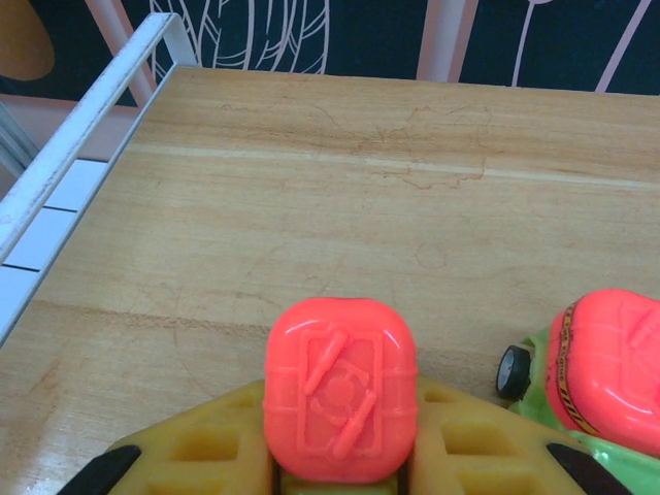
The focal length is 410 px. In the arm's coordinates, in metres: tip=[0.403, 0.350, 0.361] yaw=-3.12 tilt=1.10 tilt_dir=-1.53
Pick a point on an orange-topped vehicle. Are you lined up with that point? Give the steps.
Orange-topped vehicle: at (617, 371)
Going straight down, the gripper lands at: (338, 402)
Offset right in the picture ≈ 0.052 m
Offset up in the picture ≈ -0.002 m
Picture right, in the arm's axes = (cos(yaw), sin(yaw)) = (cos(-3.12), sin(-3.12)) = (-1.000, -0.022)
Picture up, in the arm's axes = (-sin(yaw), cos(yaw)) = (0.022, -1.000)
Move = offset right * picture right + offset up * picture up = 0.052 * (-1.000, -0.022) + (-0.002) * (0.022, -1.000) = (-0.052, 0.001) m
Target = tip + move = (0.403, 0.350) + (-0.052, 0.001) = (0.351, 0.351) m
Distance to move = sqrt((-0.052)^2 + 0.001^2) = 0.052 m
Lined up (within 0.02 m)? 0.052 >= 0.02, so no
